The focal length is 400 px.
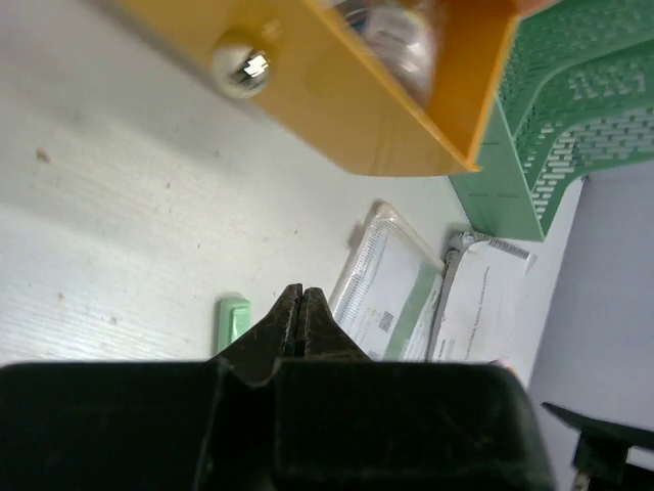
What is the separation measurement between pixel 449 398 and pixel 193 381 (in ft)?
0.072

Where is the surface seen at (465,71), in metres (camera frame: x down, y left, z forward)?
(-0.093, -0.076, 0.207)

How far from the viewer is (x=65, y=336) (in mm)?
232

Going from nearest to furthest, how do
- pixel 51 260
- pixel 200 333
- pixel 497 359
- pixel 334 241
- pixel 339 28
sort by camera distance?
pixel 339 28 < pixel 51 260 < pixel 200 333 < pixel 334 241 < pixel 497 359

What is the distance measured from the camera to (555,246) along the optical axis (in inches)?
30.79

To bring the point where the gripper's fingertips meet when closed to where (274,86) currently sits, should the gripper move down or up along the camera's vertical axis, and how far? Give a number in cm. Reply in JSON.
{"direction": "up", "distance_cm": 8.4}

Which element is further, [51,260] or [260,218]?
[260,218]

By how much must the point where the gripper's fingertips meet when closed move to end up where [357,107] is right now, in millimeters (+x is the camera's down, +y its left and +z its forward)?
(-75, -21, 15)

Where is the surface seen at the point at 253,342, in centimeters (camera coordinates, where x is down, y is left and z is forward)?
(2.1, 1.5, 9.2)

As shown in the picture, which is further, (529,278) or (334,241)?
(529,278)

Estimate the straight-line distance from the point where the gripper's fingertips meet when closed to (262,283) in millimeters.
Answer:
177

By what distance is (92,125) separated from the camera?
0.228 meters

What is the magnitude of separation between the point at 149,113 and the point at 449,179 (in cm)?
35.8

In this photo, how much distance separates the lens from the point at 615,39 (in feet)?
1.644

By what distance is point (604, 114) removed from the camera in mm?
560

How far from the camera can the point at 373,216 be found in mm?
400

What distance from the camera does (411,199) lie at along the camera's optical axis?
44.3 centimetres

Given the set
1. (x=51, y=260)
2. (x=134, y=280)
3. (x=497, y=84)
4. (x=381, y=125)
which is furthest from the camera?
(x=134, y=280)

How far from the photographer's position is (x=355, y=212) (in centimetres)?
38.4

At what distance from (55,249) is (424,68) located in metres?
0.220

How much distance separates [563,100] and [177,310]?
2.051 ft

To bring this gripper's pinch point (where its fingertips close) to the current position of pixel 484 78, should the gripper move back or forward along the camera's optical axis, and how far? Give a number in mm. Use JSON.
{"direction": "forward", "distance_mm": 50}

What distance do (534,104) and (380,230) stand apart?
39.1cm

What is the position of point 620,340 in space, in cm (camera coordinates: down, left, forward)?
(17.4, -57.9, 76.2)

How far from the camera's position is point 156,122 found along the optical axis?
0.824 feet

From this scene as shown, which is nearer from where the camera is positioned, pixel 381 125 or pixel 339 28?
pixel 339 28

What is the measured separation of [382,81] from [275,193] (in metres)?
0.185
